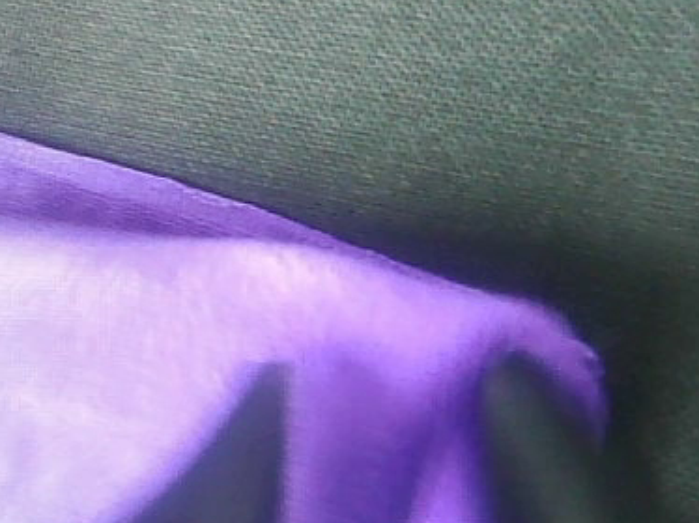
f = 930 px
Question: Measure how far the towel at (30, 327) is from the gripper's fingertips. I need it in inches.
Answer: Approximately 2.7in.

